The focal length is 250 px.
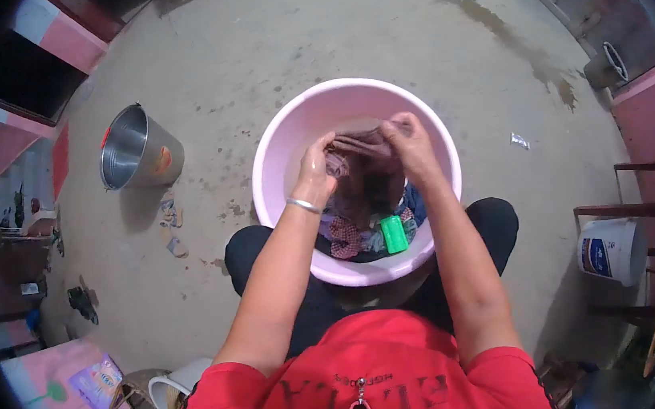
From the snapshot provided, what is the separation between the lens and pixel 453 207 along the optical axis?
32.4 centimetres

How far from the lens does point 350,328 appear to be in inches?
15.77

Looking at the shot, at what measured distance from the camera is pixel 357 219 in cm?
67.7

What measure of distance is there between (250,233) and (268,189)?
0.27m

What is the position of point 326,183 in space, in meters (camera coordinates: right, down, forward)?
(-0.002, -0.033, 0.400)

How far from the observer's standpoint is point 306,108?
66.3cm

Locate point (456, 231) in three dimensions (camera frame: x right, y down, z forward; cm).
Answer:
(18.3, 3.8, 31.3)

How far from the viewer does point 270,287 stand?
1.064 feet

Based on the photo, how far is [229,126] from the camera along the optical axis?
0.89 meters

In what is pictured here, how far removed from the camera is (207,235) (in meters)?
0.88

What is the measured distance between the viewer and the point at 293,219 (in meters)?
0.37

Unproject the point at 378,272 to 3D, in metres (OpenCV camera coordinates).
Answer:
(0.129, 0.172, 0.599)

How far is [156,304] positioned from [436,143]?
110.7cm

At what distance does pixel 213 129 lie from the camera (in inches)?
35.10
